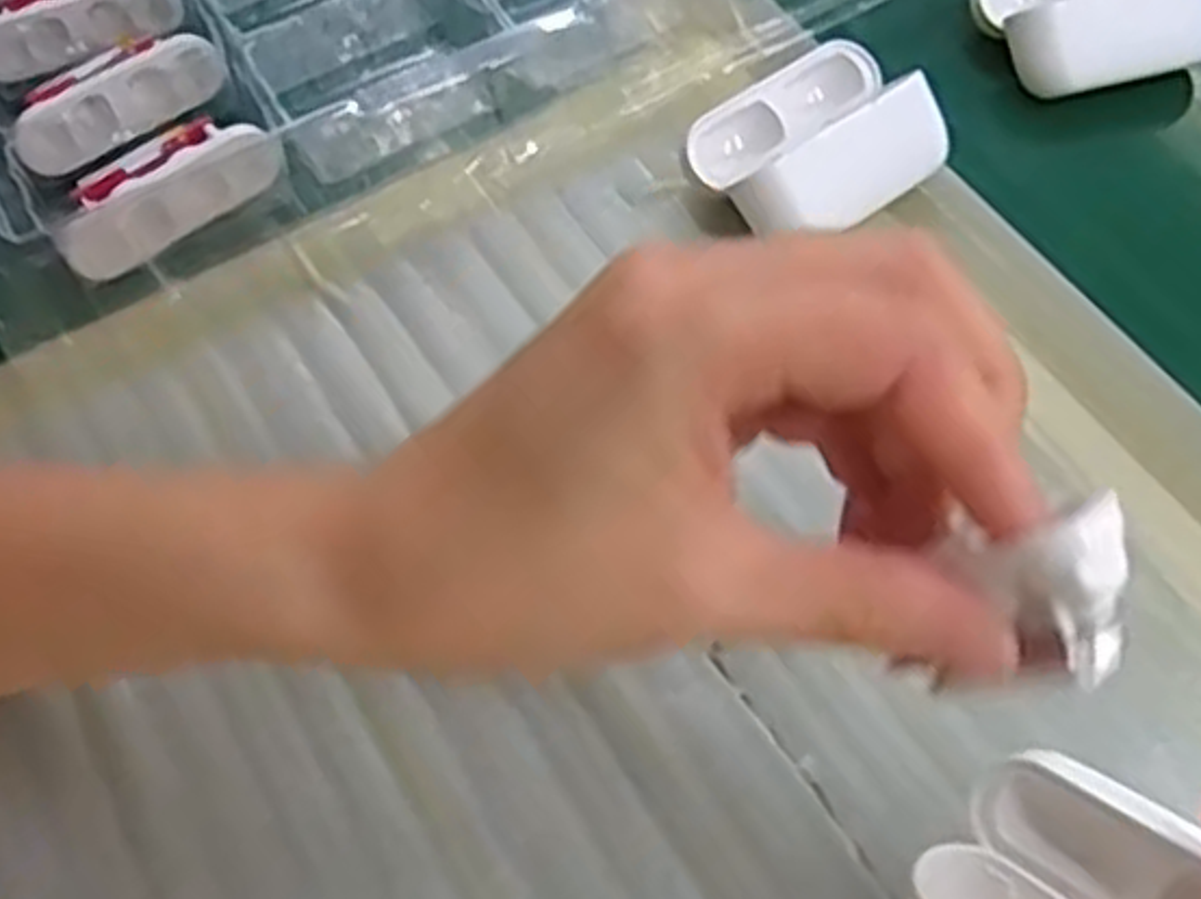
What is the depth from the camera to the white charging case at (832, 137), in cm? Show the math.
Edges: (717, 195), (922, 73)
Real span across the line of sight ≈ 6.6 cm
Span in the image = sqrt((922 - 717)^2 + (195 - 73)^2) = 239 px
Focal length ≈ 1280 px
Depth = focal length * real span / span in the image = 1280 * 6.6 / 239 = 35.3 cm
